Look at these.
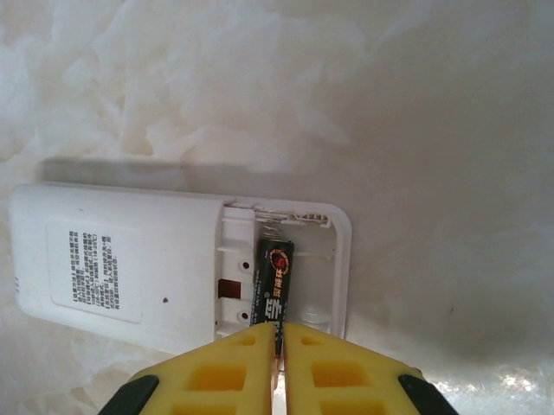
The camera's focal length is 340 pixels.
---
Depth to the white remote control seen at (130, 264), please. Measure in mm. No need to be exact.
109 mm.
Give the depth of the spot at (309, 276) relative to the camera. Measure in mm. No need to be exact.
107 mm.
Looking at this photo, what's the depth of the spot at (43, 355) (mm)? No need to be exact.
157 mm.
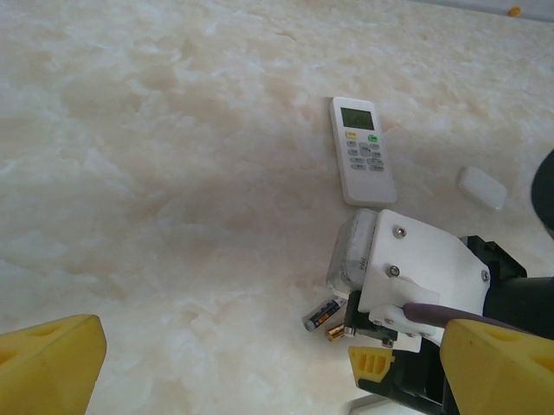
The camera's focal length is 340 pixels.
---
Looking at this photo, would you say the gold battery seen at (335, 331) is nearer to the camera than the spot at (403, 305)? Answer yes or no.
No.
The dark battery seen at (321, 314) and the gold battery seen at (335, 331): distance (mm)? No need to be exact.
18 mm.
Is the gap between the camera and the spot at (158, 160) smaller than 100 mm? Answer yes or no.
No.
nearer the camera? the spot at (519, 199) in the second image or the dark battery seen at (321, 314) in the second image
The dark battery seen at (321, 314) in the second image.
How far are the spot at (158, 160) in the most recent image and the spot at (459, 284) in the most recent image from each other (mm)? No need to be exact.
259 mm.
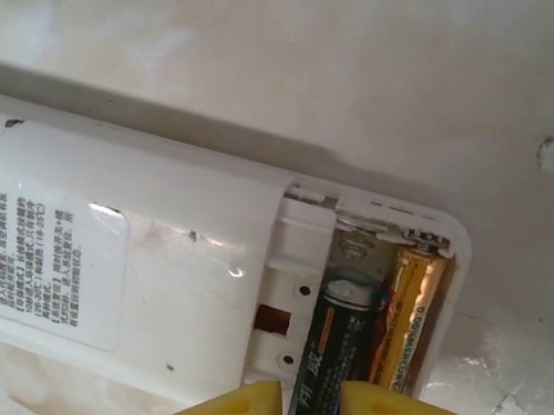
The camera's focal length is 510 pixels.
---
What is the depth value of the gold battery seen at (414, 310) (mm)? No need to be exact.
90 mm.
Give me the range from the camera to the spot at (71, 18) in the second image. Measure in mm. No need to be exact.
355 mm.
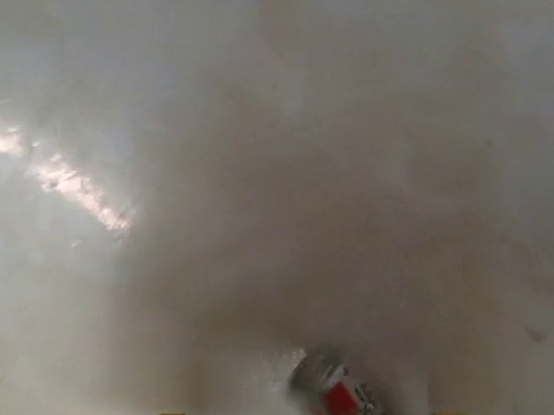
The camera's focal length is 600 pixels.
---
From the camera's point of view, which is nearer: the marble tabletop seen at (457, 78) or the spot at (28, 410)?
The marble tabletop seen at (457, 78).
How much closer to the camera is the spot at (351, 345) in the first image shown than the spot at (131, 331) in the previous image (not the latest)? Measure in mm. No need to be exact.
26 mm.
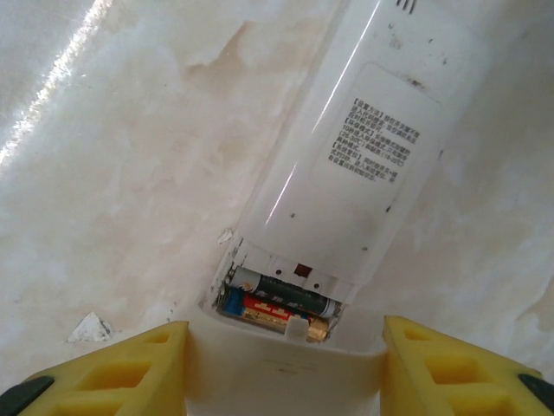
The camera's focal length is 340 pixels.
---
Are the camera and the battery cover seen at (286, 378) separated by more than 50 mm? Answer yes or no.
Yes.
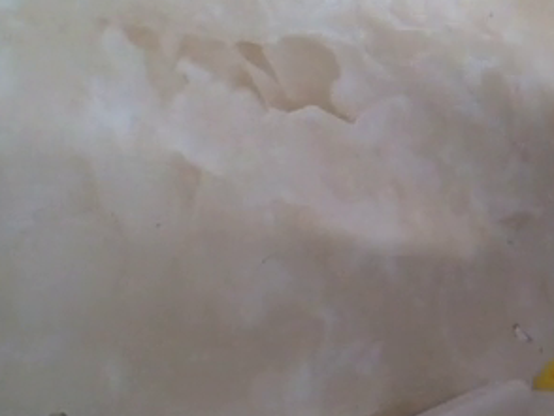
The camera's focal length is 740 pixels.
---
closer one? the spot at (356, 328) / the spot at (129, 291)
The spot at (129, 291).
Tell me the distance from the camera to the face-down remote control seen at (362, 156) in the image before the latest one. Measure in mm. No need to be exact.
109 mm.
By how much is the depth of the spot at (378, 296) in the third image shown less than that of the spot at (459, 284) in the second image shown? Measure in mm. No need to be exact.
65 mm.
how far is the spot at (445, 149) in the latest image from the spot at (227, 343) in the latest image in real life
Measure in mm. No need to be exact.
123 mm.
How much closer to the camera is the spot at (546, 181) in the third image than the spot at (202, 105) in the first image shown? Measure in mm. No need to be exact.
22 mm.
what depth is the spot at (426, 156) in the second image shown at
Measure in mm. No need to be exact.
402 mm.
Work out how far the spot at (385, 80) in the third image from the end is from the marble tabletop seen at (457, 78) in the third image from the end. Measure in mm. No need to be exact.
10 mm.
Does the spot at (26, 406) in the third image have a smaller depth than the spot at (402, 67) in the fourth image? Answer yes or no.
No.
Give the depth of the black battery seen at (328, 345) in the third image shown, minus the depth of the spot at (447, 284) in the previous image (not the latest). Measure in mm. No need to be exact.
-57 mm.
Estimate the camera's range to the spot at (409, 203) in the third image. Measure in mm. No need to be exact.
97 mm.
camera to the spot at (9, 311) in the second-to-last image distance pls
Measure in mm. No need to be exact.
120 mm.
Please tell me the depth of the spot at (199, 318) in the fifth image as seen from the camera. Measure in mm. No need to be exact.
86 mm.
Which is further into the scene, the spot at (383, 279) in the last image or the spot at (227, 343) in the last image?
The spot at (383, 279) in the last image.
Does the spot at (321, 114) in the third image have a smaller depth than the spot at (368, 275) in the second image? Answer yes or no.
Yes.
